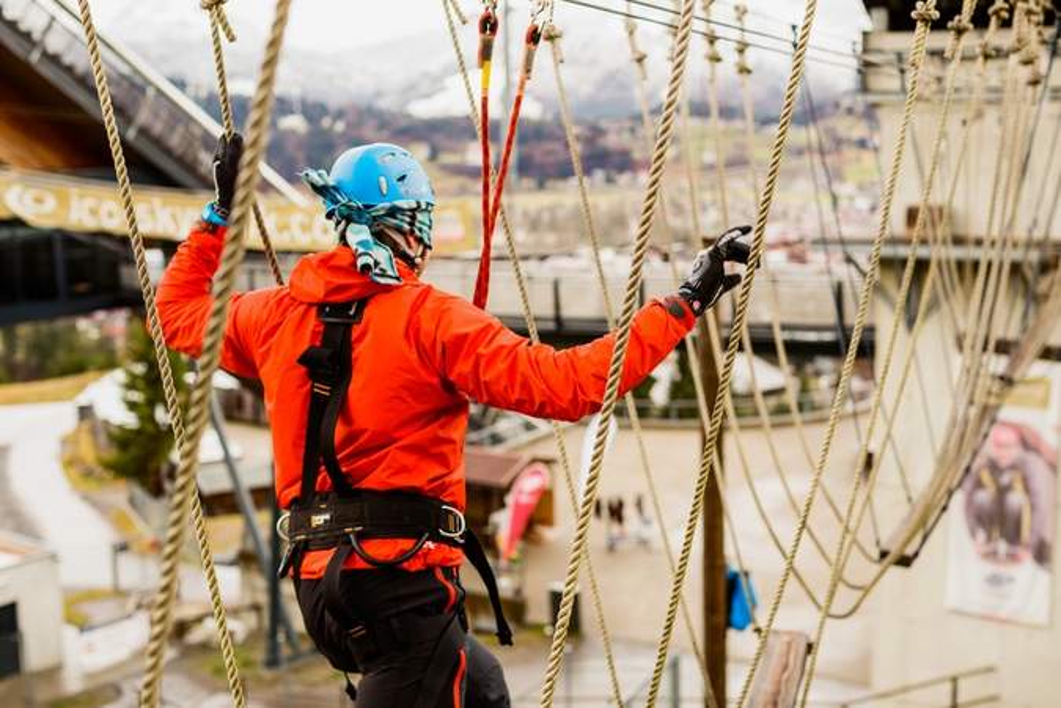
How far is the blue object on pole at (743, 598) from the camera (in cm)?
602.7
